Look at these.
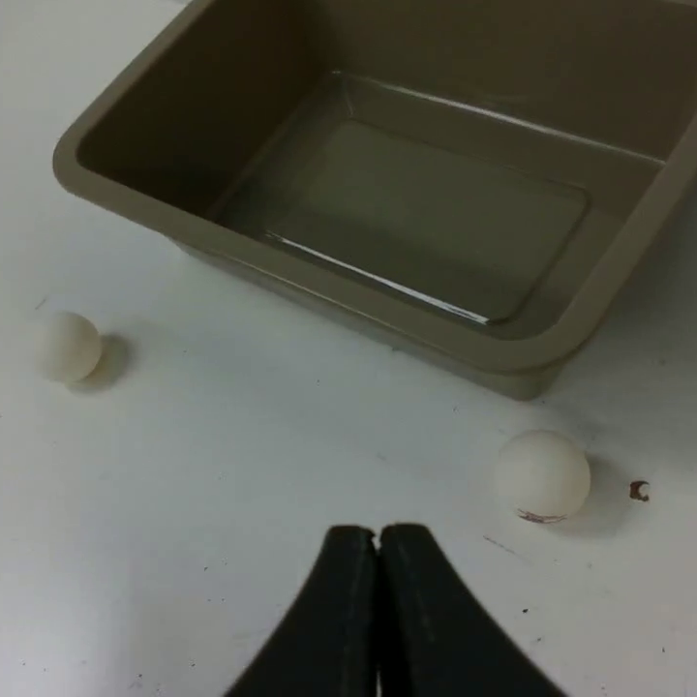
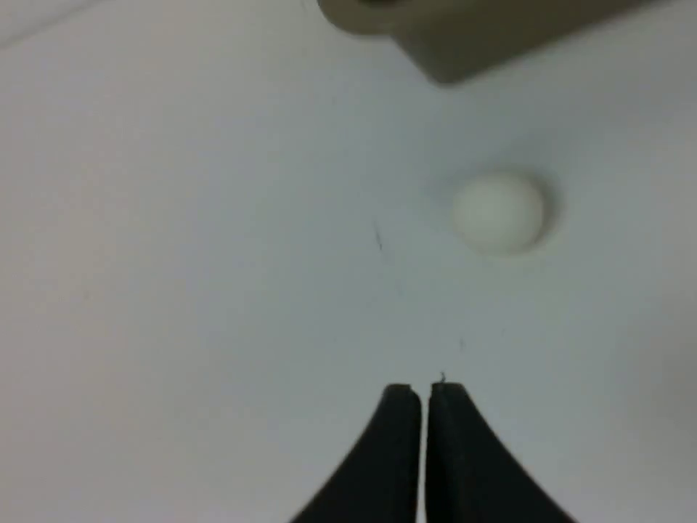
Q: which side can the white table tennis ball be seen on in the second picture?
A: Right
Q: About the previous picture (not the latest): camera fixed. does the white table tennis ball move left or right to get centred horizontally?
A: Left
